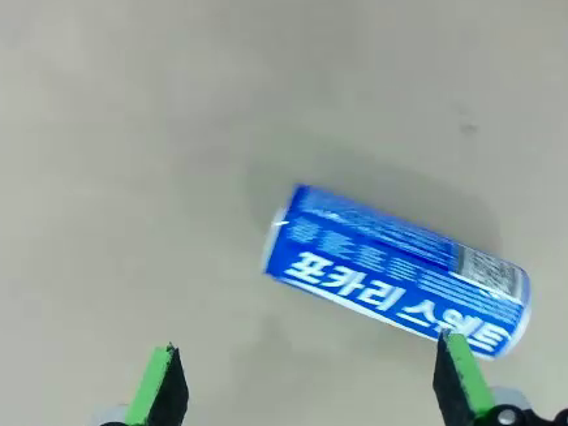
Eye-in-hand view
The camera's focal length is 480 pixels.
[request] Edge to edge, how wide is the blue can at [365, 259]?
[reply] About 4.9 centimetres
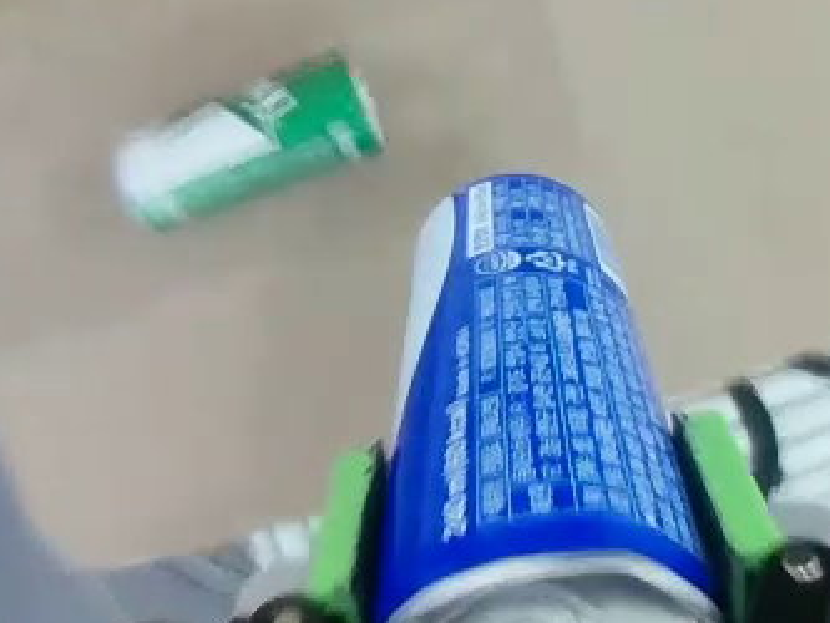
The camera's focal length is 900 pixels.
[request] Edge to edge, how wide is the green can at [305, 120]?
[reply] About 5.1 centimetres
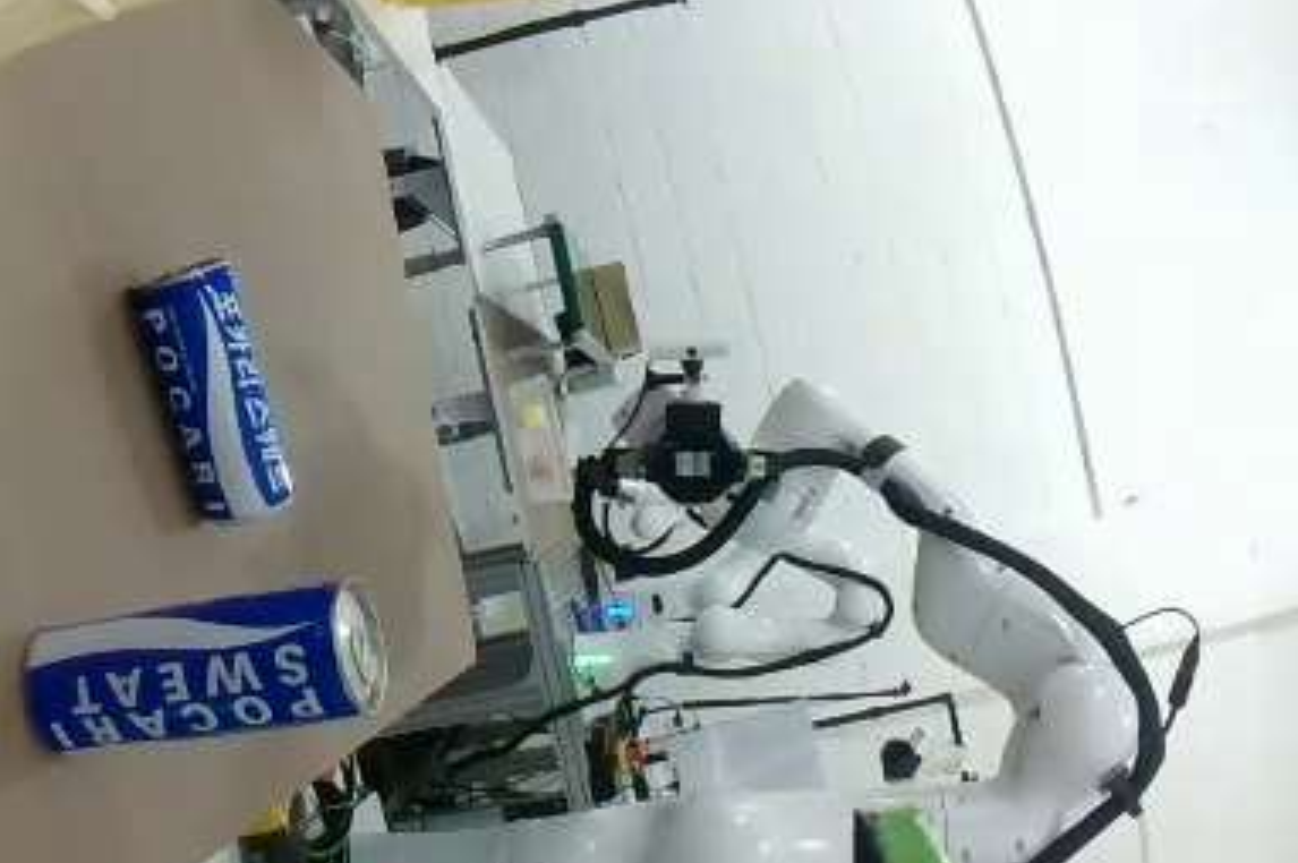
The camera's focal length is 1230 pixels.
[request] Edge to edge, how wide is the can at [263, 660]?
[reply] About 4.9 centimetres
